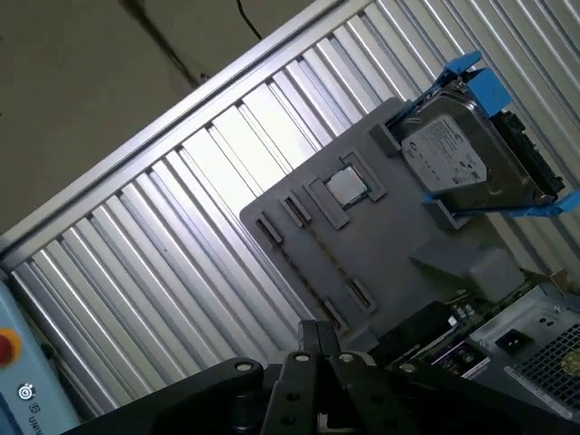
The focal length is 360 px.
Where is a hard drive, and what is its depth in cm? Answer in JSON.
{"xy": [476, 160], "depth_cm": 25.6}
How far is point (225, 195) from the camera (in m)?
0.38
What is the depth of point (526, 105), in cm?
37.5
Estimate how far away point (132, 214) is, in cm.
37.8
